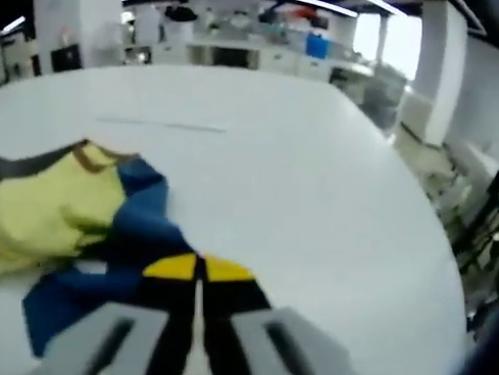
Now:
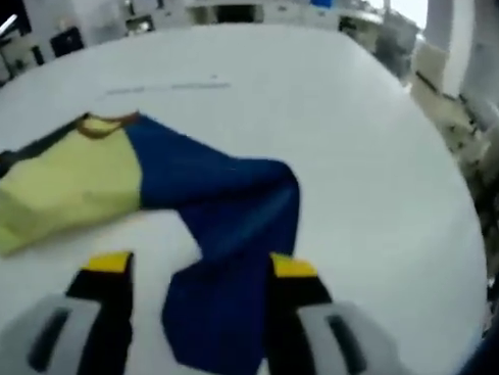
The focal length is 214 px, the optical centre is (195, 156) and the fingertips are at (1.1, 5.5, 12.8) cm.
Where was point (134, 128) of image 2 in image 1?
[126, 162]
